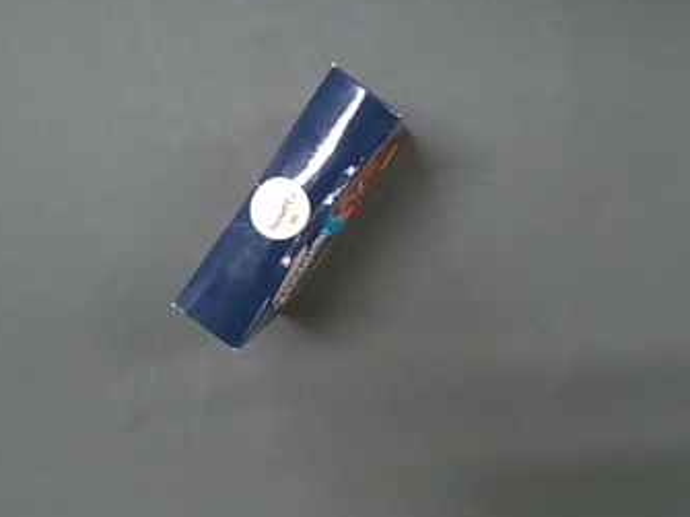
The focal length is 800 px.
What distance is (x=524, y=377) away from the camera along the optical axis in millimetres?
533

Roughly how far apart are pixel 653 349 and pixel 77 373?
398mm

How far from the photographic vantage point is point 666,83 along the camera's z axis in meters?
0.505

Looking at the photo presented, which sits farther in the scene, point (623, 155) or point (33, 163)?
point (33, 163)

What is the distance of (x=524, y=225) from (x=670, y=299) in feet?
0.363

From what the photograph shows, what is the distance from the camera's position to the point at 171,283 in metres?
0.559

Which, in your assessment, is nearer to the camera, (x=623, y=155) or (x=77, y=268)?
(x=623, y=155)

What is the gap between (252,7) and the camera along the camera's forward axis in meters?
0.538

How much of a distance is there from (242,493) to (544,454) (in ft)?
0.704

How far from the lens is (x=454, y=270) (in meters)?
0.534

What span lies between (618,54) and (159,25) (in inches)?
11.76

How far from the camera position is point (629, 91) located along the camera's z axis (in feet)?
1.669

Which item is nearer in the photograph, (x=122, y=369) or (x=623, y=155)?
(x=623, y=155)

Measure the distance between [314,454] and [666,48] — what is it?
35.9 centimetres

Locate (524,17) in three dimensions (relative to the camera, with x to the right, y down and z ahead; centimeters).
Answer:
(11.6, -15.5, 51.5)

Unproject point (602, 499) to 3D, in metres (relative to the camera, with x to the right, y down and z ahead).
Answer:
(0.180, 0.168, 0.532)

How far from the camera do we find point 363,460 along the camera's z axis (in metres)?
0.552

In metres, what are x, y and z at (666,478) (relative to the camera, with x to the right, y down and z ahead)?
(0.223, 0.153, 0.525)

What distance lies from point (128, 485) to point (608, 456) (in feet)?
1.109

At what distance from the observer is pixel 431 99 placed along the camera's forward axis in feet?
1.730

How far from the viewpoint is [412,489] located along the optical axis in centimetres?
54.9
